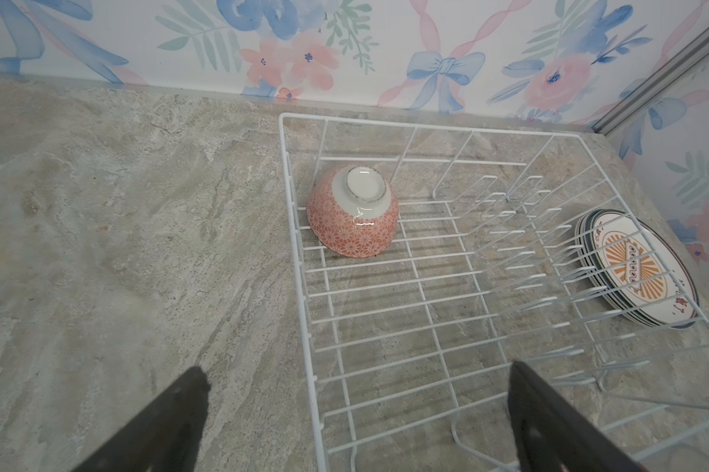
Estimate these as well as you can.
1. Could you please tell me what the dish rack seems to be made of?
It seems to be made of white-coated metal wire.
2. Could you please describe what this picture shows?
A white wire dish rack on a grey stone-look counter holds an upside-down bowl with a red pattern and a few decorated plates, with a floral wall behind and dark gripper fingers at the bottom edge.
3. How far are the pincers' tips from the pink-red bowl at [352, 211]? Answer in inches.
About 9.4 inches
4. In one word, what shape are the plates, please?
Round
